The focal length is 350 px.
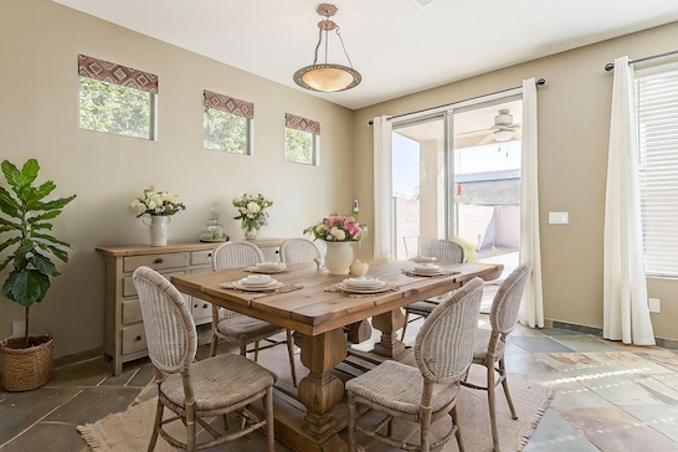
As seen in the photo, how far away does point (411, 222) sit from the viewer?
5.01 m

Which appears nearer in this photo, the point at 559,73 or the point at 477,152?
the point at 559,73

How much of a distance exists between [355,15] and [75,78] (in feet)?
7.72

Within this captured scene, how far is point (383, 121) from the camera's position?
496 cm

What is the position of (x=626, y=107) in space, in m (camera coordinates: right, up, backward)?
(2.60, 1.07, -3.19)

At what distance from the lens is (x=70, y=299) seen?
278 cm

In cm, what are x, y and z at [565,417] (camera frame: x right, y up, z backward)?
(133, -112, -209)

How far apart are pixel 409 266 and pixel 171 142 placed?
2537 millimetres

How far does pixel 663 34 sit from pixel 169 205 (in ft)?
15.2

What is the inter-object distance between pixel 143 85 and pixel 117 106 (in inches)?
12.2

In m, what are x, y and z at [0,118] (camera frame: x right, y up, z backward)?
(-2.43, 0.77, -2.47)

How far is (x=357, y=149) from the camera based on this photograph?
5.43 meters

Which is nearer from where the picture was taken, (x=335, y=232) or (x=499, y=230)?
(x=335, y=232)

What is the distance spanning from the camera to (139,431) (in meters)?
1.91

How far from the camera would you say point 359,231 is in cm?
222

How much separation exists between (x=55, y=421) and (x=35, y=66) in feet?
8.21

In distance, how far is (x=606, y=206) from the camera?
3.33 meters

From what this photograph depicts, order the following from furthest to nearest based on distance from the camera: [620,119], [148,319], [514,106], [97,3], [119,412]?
[514,106] → [620,119] → [97,3] → [119,412] → [148,319]

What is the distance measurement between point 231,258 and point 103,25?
7.51 ft

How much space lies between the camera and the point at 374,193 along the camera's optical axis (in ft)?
16.8

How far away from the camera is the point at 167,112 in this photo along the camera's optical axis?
3.35 m

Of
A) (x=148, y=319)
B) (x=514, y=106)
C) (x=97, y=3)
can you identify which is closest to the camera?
(x=148, y=319)
